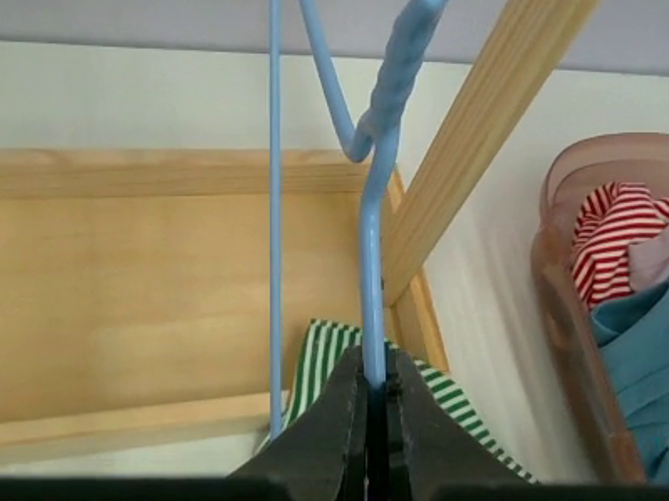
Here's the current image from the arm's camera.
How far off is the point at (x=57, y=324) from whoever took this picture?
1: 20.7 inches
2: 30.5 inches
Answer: 1
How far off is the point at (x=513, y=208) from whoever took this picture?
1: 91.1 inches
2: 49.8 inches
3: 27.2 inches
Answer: 3
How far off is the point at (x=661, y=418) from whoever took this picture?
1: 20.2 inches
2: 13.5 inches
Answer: 1
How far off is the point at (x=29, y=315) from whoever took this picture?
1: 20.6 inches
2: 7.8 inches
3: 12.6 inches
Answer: 1
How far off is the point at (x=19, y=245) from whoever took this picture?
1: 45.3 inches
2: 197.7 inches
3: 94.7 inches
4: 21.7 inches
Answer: 4
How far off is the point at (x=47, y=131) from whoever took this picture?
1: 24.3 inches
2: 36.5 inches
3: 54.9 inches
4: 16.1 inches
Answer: 1
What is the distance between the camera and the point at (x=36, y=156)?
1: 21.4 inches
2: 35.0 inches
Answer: 1
